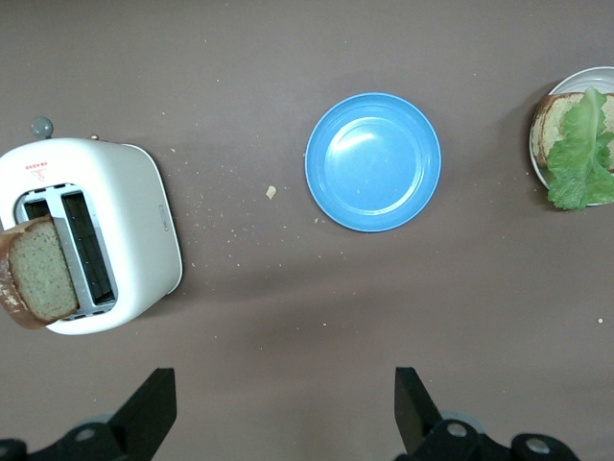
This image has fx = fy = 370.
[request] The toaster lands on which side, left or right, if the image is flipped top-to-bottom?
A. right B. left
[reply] B.
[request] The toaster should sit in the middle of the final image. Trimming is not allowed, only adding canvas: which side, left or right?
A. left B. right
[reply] A.
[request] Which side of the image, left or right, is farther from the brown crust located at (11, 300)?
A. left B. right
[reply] B.
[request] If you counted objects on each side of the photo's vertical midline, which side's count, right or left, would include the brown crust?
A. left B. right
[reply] A.
